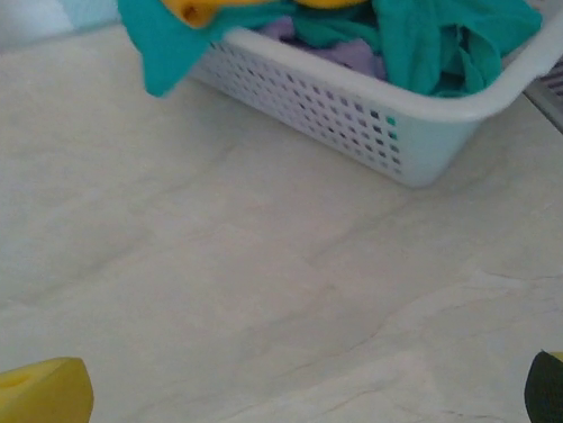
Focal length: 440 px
Input: Please tell me the depth of the spot at pixel (127, 68) as seen from the camera. Roughly is fine.
Output: 44 cm
Input: Range to the spot at pixel (79, 205)? Roughly is fine.
Output: 34 cm
Input: The spot at pixel (255, 343) or the spot at pixel (341, 169), which one's closer?
Output: the spot at pixel (255, 343)
Input: Compute the norm of the vector from the spot at pixel (190, 65) to the spot at pixel (24, 392). Roughly is fine.
Output: 24 cm
Input: Depth estimate for the spot at pixel (190, 65), please. Roughly is fine.
Output: 29 cm
Input: How much is the distance from the spot at pixel (255, 343) to the spot at pixel (341, 169)? Roughly is fine.
Output: 14 cm
Input: Work out how far the spot at pixel (24, 392) is from the camera's viewpoint. Roughly is fine.
Output: 8 cm
